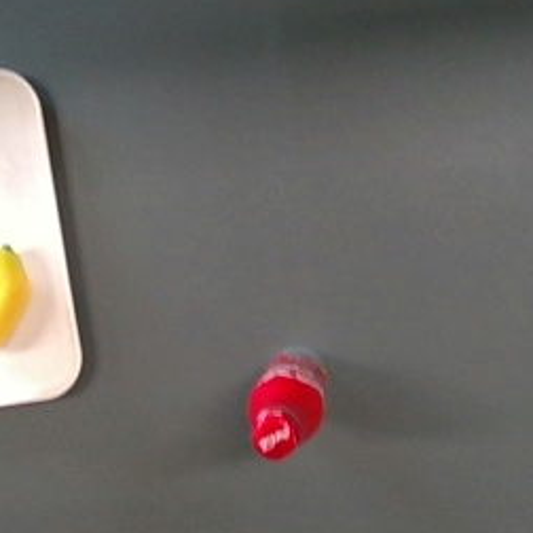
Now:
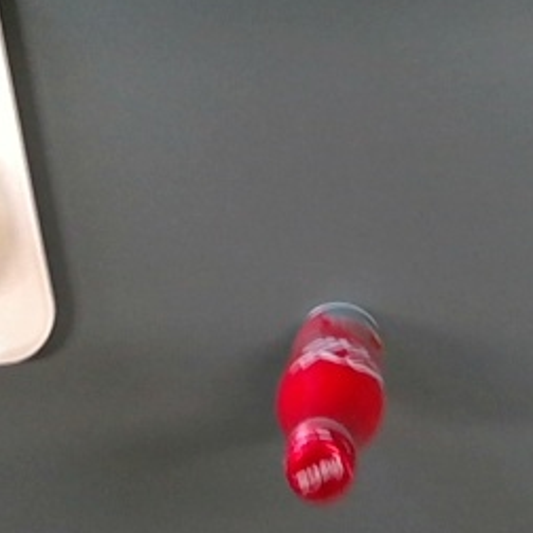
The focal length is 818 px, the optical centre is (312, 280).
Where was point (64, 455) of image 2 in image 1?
[86, 473]
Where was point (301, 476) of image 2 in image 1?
[264, 442]
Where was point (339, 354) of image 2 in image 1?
[292, 373]
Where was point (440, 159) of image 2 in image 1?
[368, 240]
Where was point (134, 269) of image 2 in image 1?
[143, 326]
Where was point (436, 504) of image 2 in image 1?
[375, 504]
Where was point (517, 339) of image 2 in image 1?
[430, 372]
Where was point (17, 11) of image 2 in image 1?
[60, 139]
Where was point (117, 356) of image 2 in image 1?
[129, 393]
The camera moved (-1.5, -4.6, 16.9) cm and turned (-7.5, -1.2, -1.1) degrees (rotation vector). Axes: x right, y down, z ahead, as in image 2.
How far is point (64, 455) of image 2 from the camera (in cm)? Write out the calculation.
In image 1: (86, 473)
Lens distortion: small
With the camera's turn undone = (86, 473) rotated by (7.5, 1.2, 1.1) degrees = (106, 358)
Disparity in y = 358 - 455 = -97 px
Pixels from centre = 358 - 280 = 78 px
Depth = (focal length * move down - pixels from centre * move ahead) / disparity = (818 * (-4.6) - 78 * 16.9) / (-97) = (-3762.8 - 1318.2) / (-97) = -5081 / (-97) = 52.4 cm
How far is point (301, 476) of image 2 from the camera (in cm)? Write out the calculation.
In image 1: (264, 442)
Lens distortion: small
With the camera's turn undone = (264, 442) rotated by (7.5, 1.2, 1.1) degrees = (280, 332)
Disparity in y = 332 - 476 = -144 px
Pixels from centre = 332 - 280 = 52 px
Depth = (focal length * move down - pixels from centre * move ahead) / disparity = (818 * (-4.6) - 52 * 16.9) / (-144) = (-3762.8 - 878.8) / (-144) = -4641.6 / (-144) = 32.2 cm
